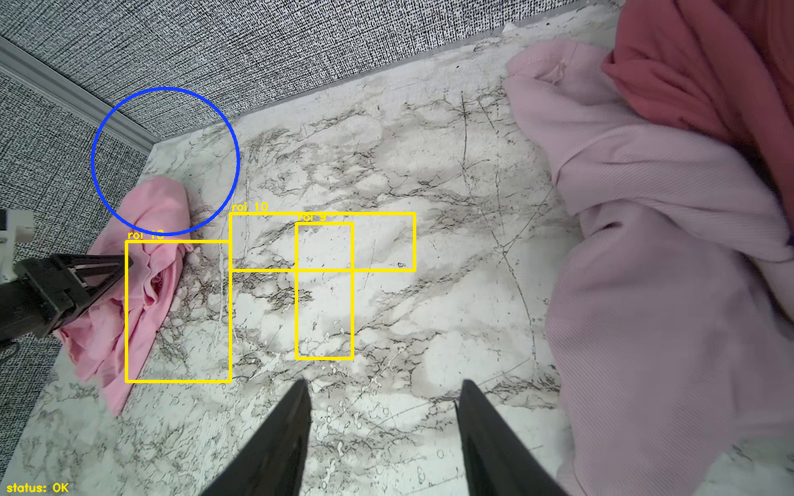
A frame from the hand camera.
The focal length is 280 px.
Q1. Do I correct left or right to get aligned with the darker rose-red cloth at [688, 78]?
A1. The darker rose-red cloth at [688, 78]? right.

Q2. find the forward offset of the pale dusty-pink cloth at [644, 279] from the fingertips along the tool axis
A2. About 3.0 in.

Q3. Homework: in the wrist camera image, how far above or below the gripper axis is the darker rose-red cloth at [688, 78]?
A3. Offset is 3.7 in up.

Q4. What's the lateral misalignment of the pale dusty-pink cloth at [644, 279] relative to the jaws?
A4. Estimate: 6.2 in right.

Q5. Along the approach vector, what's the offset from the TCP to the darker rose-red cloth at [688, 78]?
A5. Around 5.4 in forward.

